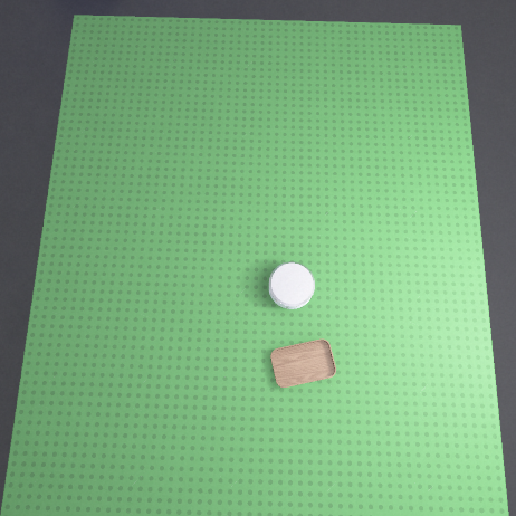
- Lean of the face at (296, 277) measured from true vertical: 90 deg
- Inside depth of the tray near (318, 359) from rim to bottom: 0.8 centimetres
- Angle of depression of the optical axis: 74 deg
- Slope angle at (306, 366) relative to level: 0 deg
